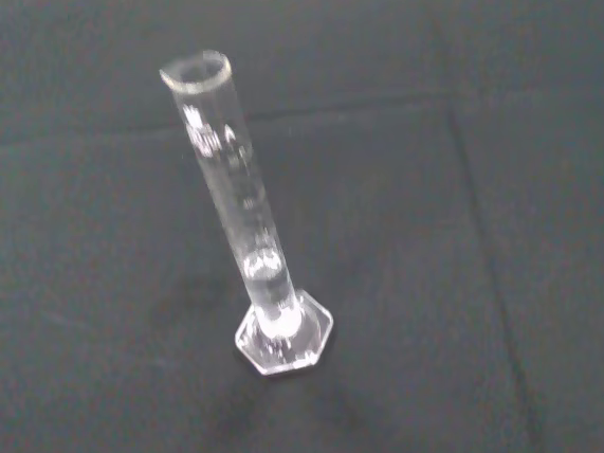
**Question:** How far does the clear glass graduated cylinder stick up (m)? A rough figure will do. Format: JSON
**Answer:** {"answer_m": 0.19}

